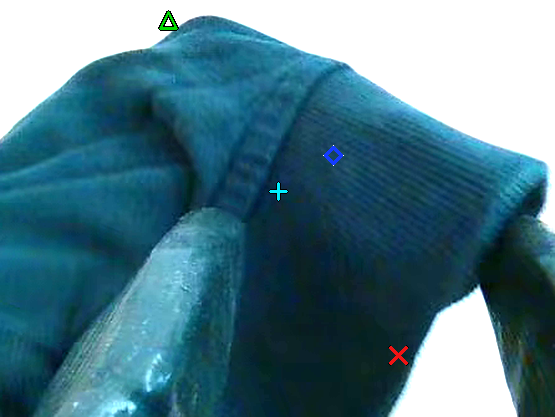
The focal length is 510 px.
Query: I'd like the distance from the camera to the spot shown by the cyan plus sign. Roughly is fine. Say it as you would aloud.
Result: Eleven centimetres.
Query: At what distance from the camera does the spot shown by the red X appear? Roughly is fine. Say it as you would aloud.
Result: Nine centimetres.
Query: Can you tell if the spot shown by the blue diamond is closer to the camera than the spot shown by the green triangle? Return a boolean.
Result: True
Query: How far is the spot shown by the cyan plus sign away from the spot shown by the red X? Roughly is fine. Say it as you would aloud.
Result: Four centimetres.
